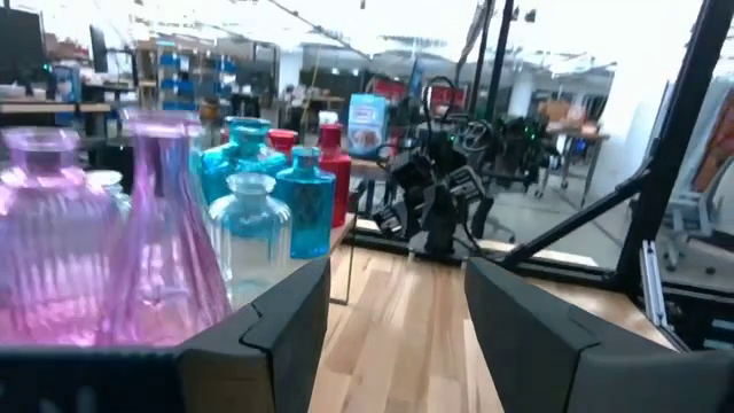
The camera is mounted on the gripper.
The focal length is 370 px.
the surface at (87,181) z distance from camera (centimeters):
19.9
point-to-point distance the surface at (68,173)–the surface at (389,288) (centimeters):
51.0
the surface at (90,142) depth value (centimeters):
299.0
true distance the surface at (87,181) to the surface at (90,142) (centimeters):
354.6
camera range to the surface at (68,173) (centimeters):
19.0
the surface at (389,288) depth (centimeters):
63.7
